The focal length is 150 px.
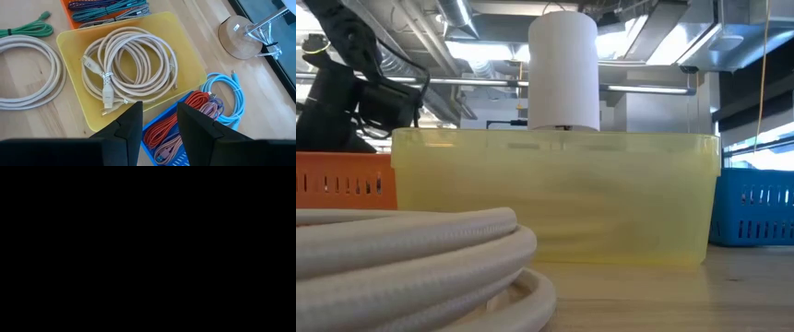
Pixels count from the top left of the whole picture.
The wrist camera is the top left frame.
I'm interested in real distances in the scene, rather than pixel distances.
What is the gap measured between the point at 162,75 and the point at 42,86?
0.771 feet

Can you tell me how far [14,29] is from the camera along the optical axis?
0.295 metres

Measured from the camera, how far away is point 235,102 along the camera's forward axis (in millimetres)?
411

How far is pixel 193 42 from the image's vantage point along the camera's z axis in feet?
1.413

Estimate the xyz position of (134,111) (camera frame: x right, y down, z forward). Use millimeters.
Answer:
(-7, 16, 86)

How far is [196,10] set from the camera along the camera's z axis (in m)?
0.474

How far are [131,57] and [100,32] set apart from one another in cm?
8.8

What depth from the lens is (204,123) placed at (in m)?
0.071

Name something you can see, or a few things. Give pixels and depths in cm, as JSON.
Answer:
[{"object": "blue bin", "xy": [155, 124], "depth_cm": 29.2}, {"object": "yellow bin", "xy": [74, 38], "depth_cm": 28.4}]

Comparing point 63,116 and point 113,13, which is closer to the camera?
point 63,116

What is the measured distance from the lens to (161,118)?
286 mm

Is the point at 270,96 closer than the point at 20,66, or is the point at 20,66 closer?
the point at 20,66

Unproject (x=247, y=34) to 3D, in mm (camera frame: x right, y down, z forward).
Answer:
(303, -146, 451)

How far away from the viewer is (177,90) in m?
0.360

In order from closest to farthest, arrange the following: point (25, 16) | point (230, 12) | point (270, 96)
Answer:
point (25, 16) < point (270, 96) < point (230, 12)

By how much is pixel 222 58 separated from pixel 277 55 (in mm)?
180

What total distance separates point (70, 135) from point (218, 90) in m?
0.368

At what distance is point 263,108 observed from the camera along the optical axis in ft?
1.430
